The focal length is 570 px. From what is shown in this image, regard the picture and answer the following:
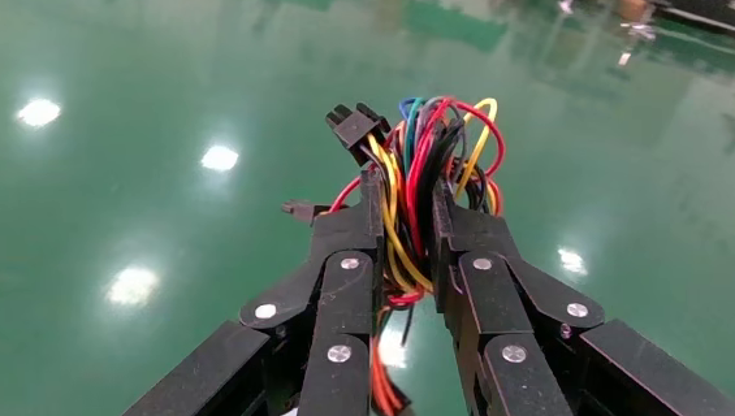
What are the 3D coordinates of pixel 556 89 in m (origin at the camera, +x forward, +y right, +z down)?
(4.133, 1.384, -0.876)

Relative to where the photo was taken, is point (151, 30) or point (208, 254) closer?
point (208, 254)

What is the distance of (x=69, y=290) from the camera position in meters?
1.494

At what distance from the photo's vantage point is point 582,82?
14.616 ft

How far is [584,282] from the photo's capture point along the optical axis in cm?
218.8

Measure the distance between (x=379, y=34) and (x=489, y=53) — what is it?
936mm

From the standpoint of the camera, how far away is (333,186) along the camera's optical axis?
2.253 metres

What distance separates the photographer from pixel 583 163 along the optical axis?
3148 mm

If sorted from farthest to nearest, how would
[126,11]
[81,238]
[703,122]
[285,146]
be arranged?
[703,122] > [126,11] > [285,146] > [81,238]

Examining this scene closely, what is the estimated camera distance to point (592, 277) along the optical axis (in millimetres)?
2228

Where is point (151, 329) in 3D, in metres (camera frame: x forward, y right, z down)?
(1.469, -0.556, 0.312)

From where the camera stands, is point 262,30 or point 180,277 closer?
point 180,277

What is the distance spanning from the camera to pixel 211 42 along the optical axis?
10.209 feet

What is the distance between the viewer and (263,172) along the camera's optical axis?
219.9 centimetres

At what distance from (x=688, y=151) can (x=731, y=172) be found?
0.288 metres

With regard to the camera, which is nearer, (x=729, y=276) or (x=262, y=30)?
(x=729, y=276)

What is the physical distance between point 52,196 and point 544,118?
2.811m

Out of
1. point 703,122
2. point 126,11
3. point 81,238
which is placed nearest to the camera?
point 81,238

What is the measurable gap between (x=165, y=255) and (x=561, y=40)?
189.68 inches

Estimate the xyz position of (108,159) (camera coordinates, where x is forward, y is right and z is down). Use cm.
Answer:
(200.6, -92.1, -17.4)

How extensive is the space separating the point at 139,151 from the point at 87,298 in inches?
29.53

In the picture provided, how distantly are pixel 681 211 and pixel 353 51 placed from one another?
2.110m

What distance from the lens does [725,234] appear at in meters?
2.893
